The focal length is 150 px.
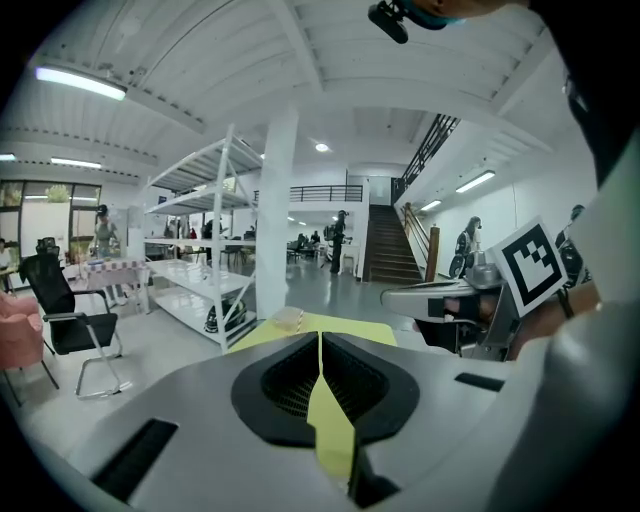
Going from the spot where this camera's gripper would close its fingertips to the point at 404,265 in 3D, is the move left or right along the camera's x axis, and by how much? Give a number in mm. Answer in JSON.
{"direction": "right", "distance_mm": 2026}

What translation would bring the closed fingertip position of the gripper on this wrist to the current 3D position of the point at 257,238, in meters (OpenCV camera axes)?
(-0.612, -0.244, 1.315)

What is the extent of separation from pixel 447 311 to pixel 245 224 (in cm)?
841.3

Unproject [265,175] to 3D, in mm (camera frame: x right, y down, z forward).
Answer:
(-530, -820, 1353)

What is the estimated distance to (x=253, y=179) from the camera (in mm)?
6732

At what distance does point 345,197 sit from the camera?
6.643 m

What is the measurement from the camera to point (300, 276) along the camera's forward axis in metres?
3.458

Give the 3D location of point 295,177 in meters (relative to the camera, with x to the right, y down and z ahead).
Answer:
(-1.186, -4.082, 7.114)

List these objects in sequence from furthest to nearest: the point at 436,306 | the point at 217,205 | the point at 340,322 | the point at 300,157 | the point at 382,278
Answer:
1. the point at 300,157
2. the point at 382,278
3. the point at 217,205
4. the point at 340,322
5. the point at 436,306

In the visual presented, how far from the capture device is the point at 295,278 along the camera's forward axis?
3285 mm

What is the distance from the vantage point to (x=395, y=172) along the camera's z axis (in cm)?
609.9

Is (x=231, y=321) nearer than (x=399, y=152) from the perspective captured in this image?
Yes

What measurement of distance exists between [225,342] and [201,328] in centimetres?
40.3

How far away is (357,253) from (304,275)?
4.505ft

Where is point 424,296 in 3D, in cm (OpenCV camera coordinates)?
(10.8, 4.0, 13.4)

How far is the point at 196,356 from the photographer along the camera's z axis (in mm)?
1037

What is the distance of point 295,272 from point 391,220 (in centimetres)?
386.6

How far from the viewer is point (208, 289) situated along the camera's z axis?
3.891ft

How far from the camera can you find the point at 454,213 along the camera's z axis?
3.379m

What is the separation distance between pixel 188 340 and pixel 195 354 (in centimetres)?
25.9

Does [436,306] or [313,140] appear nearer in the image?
[436,306]

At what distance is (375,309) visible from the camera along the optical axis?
2024 millimetres

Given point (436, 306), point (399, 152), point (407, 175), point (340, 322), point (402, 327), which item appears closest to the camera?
point (436, 306)

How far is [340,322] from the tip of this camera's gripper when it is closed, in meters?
0.737

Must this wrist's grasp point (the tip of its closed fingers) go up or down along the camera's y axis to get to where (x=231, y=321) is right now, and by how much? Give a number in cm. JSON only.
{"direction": "down", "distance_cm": 56.1}

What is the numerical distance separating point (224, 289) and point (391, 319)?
1929 millimetres

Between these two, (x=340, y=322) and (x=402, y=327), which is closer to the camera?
(x=340, y=322)
